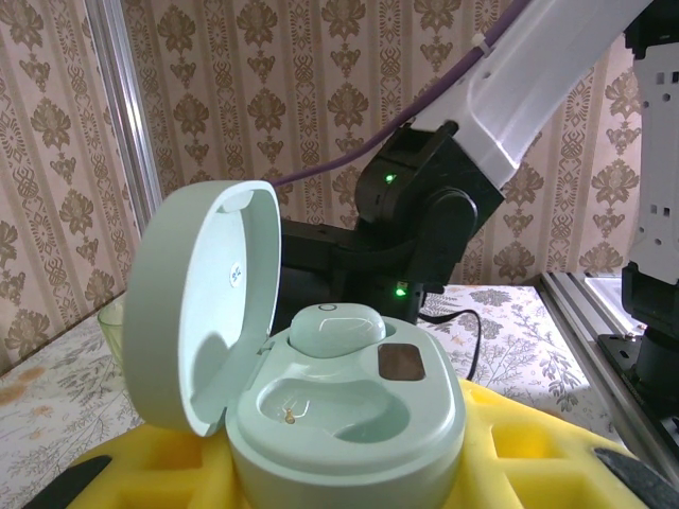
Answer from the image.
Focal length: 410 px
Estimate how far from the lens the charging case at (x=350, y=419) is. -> Along the camera's viewing axis, the charging case at (x=350, y=419) is 6.8 cm out.
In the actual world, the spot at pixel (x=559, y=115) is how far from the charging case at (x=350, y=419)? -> Between the spot at pixel (x=559, y=115) and the charging case at (x=350, y=419), the distance is 69.4 cm.
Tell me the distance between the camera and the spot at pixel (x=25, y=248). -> The estimated depth of the spot at pixel (x=25, y=248) from the camera is 56.9 cm.
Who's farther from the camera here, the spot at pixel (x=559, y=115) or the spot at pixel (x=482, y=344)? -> Of the two, the spot at pixel (x=559, y=115) and the spot at pixel (x=482, y=344), the farther is the spot at pixel (x=559, y=115).
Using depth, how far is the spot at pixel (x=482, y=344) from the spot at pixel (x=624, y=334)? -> The real-world distance between the spot at pixel (x=482, y=344) and the spot at pixel (x=624, y=334) is approximately 17.9 cm.
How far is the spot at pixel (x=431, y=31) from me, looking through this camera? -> In this image, the depth of the spot at pixel (x=431, y=31) is roughly 62.1 cm.
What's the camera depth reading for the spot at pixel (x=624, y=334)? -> The spot at pixel (x=624, y=334) is at a depth of 51.9 cm.
